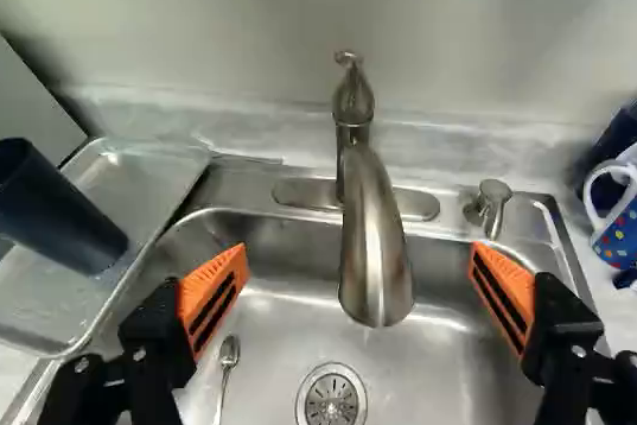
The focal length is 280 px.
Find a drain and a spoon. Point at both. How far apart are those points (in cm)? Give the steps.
Drain: at (331, 406), depth ≈ 45.3 cm
Spoon: at (224, 387), depth ≈ 46.1 cm
Difference in the image plane ≈ 17.8 cm
Depth difference = 46.1 - 45.3 = 0.8 cm
Total distance = √(difference in the image plane² + depth difference²) = √(17.8² + 0.8²) = 17.8 cm
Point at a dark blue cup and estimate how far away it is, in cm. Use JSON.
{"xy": [39, 204], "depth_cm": 28.2}
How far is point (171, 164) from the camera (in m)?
0.49
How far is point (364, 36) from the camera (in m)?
0.36
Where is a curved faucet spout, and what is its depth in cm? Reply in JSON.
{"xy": [375, 246], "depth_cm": 17.8}
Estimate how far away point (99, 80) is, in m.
0.48
